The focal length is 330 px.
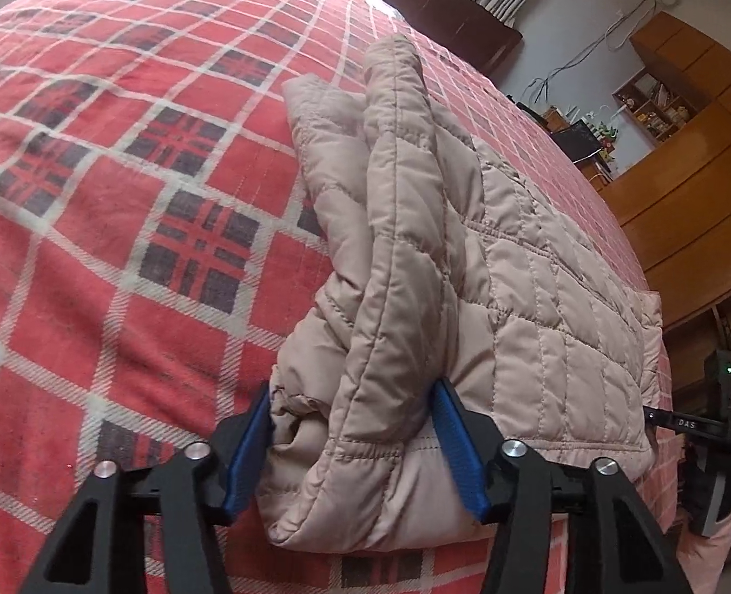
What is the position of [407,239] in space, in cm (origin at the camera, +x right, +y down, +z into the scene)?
(1.5, -2.0, 11.4)

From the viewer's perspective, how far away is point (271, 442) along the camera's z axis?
102 mm

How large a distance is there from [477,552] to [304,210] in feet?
0.714

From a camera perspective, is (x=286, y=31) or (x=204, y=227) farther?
(x=286, y=31)

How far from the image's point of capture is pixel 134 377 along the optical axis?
0.099 meters

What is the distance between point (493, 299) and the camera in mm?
164

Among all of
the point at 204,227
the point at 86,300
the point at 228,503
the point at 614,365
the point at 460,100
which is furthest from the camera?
the point at 460,100

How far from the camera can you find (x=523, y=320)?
168mm

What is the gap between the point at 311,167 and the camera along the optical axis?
14.5cm

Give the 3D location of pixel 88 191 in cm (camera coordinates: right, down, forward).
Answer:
(-13.0, -5.1, 11.1)

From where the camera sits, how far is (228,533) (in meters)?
0.093

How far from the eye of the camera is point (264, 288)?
143mm

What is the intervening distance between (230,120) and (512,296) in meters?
0.197

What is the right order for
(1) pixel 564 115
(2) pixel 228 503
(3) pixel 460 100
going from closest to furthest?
(2) pixel 228 503, (3) pixel 460 100, (1) pixel 564 115

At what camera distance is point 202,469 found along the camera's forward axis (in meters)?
0.066

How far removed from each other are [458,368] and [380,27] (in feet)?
1.865

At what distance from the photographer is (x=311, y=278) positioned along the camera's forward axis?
0.514 feet

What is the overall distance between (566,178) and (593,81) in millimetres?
2848

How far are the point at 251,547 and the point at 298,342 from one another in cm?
8.4

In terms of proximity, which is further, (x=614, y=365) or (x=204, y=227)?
(x=614, y=365)

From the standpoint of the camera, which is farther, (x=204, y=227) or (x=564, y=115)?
(x=564, y=115)

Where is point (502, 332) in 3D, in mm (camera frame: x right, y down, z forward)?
(69, 18, 159)

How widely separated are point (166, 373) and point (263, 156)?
13.1 centimetres
